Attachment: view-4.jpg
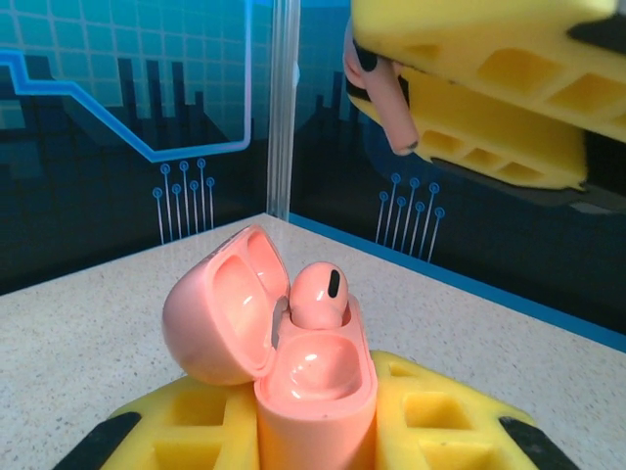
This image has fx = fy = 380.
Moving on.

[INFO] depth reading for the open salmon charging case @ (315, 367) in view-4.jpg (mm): 69
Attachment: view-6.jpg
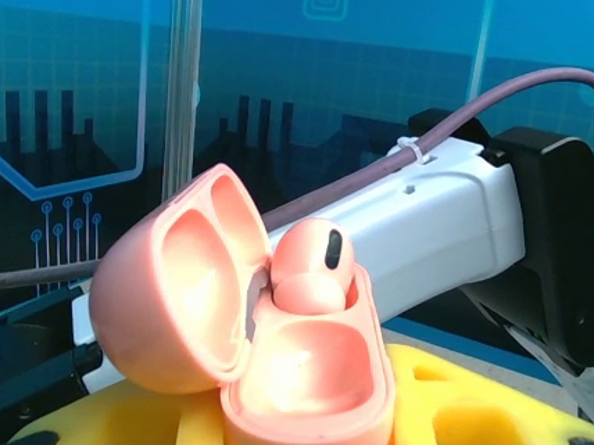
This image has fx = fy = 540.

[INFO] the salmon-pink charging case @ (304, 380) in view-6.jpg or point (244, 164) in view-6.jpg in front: salmon-pink charging case @ (304, 380) in view-6.jpg
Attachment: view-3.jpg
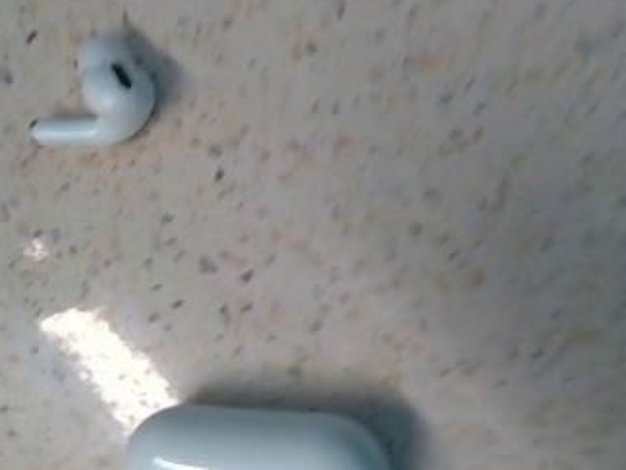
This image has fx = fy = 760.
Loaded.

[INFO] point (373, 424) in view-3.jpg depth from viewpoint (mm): 167
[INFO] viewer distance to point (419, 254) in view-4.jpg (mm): 701
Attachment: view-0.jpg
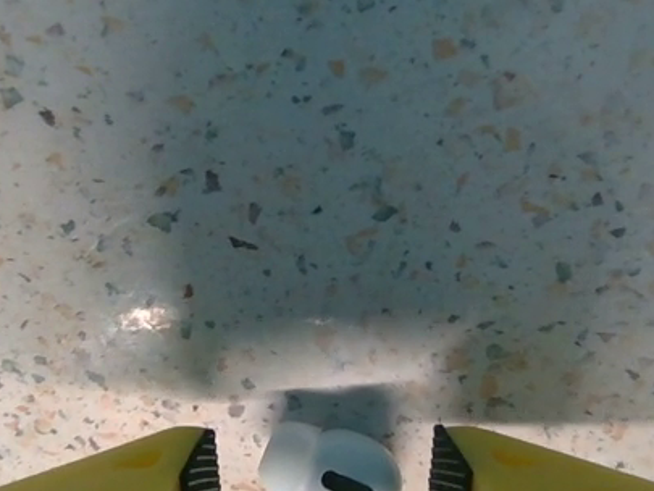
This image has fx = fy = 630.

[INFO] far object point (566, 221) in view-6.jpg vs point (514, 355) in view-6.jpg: point (514, 355) in view-6.jpg
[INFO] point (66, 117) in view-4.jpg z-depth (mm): 514
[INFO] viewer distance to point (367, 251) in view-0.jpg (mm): 90
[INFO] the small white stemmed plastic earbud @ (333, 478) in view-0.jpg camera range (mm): 93
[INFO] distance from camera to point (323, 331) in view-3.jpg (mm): 170
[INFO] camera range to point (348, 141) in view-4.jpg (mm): 731
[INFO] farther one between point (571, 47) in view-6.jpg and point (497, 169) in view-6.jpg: point (571, 47) in view-6.jpg
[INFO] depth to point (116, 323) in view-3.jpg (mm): 183
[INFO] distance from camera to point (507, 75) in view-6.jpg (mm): 713
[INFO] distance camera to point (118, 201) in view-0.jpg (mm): 90
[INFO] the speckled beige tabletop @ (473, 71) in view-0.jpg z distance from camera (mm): 78
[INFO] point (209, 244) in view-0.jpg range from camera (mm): 92
